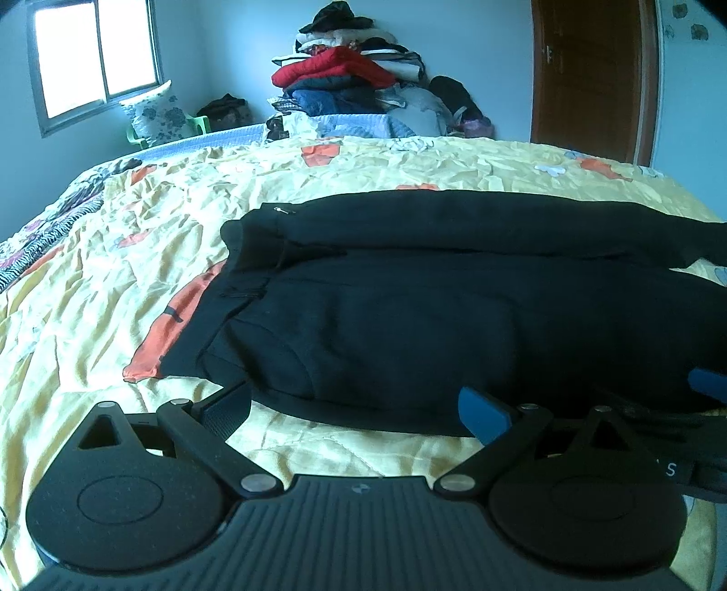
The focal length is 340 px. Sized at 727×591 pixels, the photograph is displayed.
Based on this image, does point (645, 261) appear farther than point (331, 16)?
No

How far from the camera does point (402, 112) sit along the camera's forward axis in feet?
5.726

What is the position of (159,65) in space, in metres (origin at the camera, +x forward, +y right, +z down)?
(1.734, -1.529, -1.807)

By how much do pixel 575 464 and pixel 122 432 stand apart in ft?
0.357

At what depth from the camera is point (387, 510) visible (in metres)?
0.052

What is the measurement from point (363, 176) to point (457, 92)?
201.2 centimetres

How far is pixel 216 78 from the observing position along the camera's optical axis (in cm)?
224.6

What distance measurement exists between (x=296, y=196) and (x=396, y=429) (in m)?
0.375

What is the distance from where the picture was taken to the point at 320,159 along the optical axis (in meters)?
0.589

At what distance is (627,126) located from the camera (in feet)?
5.568

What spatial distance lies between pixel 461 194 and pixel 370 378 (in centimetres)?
25.5

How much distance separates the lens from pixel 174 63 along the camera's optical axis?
186.0 centimetres

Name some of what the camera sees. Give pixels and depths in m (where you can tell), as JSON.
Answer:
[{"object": "window", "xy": [91, 58]}, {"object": "brown door", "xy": [590, 76], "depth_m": 1.583}, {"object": "floral pillow", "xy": [156, 112], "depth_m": 1.642}, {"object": "yellow bedspread", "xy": [113, 253], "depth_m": 0.382}]

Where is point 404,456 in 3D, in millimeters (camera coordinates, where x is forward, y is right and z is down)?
(157, 21, 76)

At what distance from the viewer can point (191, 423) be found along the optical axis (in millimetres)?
80

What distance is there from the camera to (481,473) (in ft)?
0.206

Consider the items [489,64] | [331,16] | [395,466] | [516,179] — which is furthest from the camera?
[489,64]

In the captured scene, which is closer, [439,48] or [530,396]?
[530,396]
